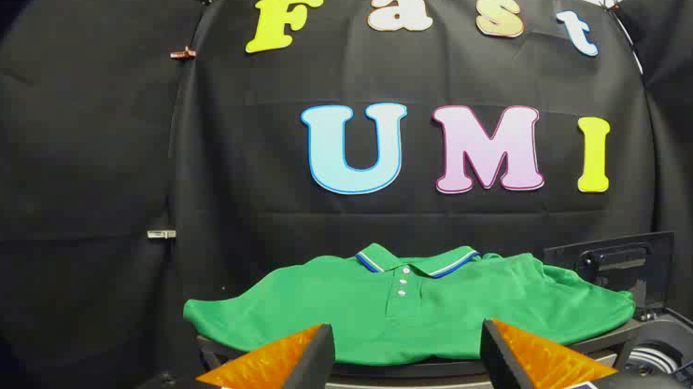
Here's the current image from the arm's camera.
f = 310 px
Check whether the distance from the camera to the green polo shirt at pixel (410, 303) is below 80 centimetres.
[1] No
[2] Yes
[2] Yes

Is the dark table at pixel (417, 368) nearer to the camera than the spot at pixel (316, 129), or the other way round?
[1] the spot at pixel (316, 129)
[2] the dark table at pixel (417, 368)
[2] the dark table at pixel (417, 368)

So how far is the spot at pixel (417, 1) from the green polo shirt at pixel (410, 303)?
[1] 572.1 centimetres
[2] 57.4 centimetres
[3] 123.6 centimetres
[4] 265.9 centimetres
[3] 123.6 centimetres

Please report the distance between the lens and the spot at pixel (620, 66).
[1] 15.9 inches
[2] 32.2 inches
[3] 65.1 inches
[2] 32.2 inches

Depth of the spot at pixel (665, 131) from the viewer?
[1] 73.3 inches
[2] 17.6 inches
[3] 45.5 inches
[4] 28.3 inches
[4] 28.3 inches

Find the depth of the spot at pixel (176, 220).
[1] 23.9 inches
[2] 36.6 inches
[2] 36.6 inches

